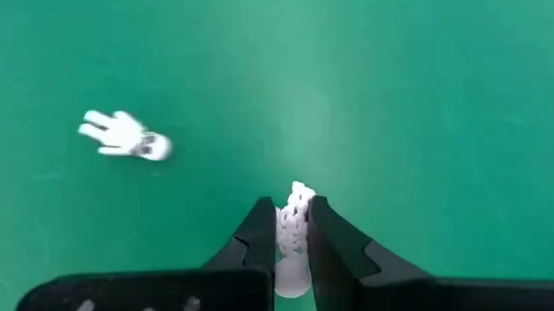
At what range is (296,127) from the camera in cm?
14.2

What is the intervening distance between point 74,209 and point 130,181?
0.03 m

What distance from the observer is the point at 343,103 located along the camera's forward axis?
0.14 meters

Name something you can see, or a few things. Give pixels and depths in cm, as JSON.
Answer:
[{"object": "small cream-white trinket", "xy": [292, 244], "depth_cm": 10.0}]

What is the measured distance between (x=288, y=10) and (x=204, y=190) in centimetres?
9.0

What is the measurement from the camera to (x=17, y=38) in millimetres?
129

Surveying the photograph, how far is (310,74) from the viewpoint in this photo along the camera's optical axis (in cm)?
14.5

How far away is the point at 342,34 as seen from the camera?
148 mm

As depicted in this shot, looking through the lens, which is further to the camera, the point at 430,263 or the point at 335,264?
the point at 430,263

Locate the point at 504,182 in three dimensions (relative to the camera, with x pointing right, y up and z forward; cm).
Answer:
(10.7, -1.3, 15.2)

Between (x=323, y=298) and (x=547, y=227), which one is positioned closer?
(x=323, y=298)

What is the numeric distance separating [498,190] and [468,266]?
3.8 cm

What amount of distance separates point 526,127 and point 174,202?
0.554 feet

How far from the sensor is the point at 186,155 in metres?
0.13

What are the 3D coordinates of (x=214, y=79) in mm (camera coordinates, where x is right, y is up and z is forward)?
(-27, 33, 139)

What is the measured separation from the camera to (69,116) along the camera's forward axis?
5.08 inches

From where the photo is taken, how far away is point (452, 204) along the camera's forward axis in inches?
5.82
